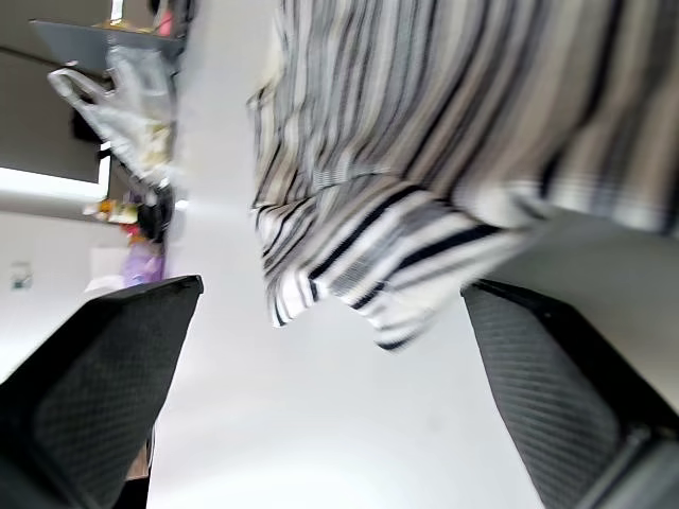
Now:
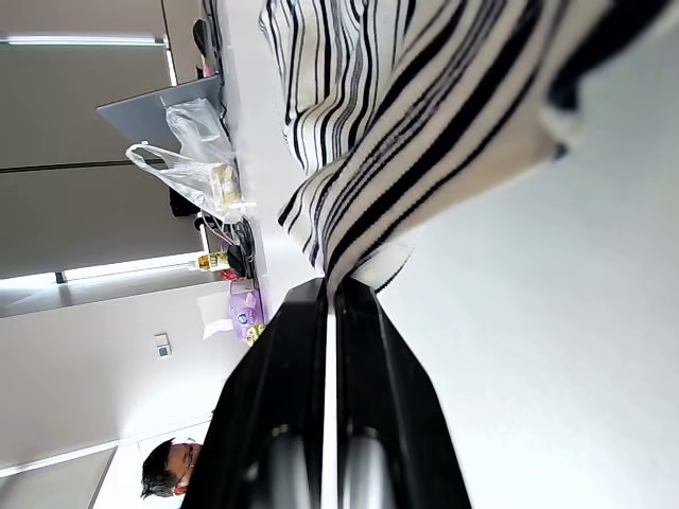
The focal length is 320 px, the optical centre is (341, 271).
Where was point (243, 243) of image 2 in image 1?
[159, 206]
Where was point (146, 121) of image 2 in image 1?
[82, 47]
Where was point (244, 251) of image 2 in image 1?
[158, 216]
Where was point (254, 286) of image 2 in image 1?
[159, 253]
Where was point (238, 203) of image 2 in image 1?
[165, 165]
